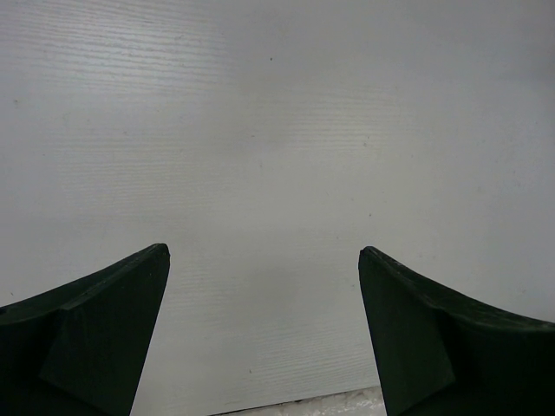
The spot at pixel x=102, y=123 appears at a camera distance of 259 millimetres.
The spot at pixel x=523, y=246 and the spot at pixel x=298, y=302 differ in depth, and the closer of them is the spot at pixel x=298, y=302.
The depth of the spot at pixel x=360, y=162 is 317 millimetres.
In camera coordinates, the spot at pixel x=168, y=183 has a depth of 279 millimetres.
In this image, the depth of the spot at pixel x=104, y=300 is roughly 94 millimetres.
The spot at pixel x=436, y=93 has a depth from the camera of 324 millimetres.
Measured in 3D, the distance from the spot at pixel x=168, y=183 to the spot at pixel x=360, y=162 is 173 millimetres.
